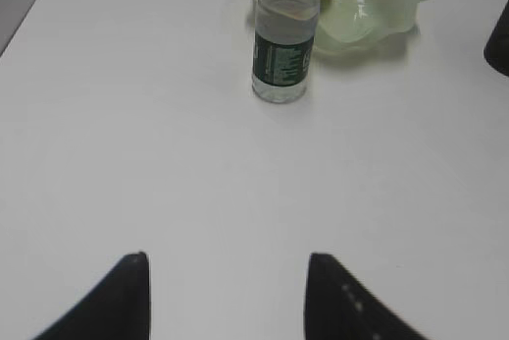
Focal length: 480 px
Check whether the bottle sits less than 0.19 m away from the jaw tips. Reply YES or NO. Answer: NO
